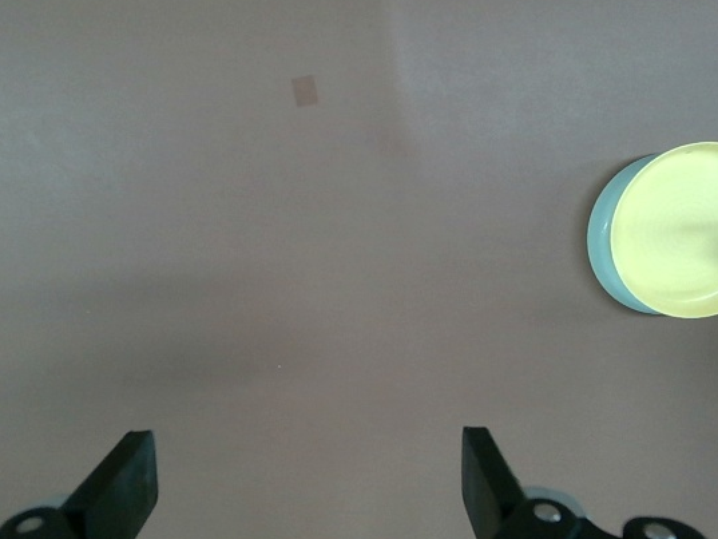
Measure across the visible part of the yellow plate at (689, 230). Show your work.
Physical size ≈ 18.5 cm
Opposite edges: (689, 145), (689, 317)
Apparent size = 317 - 145 = 172 px
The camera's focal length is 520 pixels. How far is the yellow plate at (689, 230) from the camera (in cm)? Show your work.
Distance = focal length * physical size / apparent size = 520 * 18.5 / 172 = 55.9 cm
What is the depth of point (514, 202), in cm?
56.6
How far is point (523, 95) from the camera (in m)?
0.551
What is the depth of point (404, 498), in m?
0.609
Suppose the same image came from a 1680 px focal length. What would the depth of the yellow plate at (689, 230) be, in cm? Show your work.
Distance = focal length * physical size / apparent size = 1680 * 18.5 / 172 = 180.7 cm
